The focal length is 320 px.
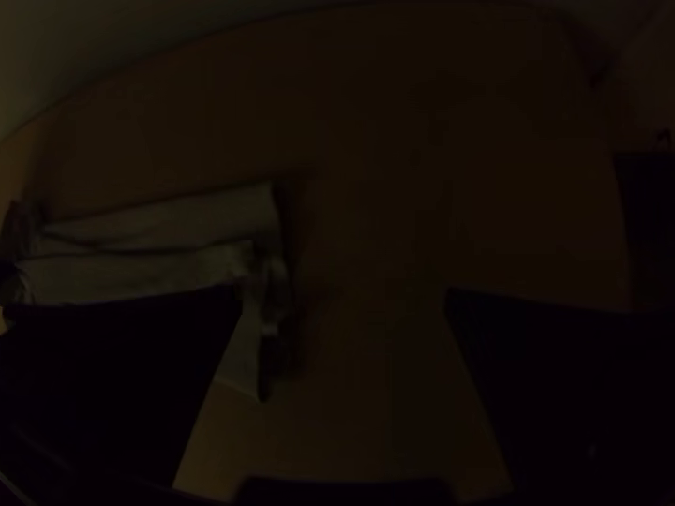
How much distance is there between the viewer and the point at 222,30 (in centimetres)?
33.6

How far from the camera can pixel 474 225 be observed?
267 millimetres

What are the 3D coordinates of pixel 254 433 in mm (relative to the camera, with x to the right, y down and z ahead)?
(-84, 187, 286)

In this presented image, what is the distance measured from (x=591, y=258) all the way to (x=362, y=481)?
315mm

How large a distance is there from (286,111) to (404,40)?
15.1 centimetres

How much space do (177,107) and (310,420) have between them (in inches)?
14.70

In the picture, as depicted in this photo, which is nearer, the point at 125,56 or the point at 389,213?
the point at 389,213

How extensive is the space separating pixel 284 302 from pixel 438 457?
0.215 m

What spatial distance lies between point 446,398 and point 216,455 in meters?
0.253

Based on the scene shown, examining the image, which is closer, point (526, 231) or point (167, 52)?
point (526, 231)

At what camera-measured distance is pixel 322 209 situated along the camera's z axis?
288 mm

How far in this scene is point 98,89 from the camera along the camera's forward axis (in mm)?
358

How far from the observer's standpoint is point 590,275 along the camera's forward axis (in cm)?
24.4

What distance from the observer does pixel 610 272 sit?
240 millimetres

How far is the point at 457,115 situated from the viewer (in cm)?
27.3

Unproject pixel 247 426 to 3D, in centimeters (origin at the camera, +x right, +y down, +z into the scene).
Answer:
(-9.1, 18.0, 28.7)

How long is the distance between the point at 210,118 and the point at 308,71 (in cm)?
12.0

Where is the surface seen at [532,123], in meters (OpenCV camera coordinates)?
(0.197, -0.125, 0.261)

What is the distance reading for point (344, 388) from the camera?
0.275 m

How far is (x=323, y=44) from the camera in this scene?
0.299 metres

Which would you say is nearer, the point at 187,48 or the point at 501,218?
the point at 501,218
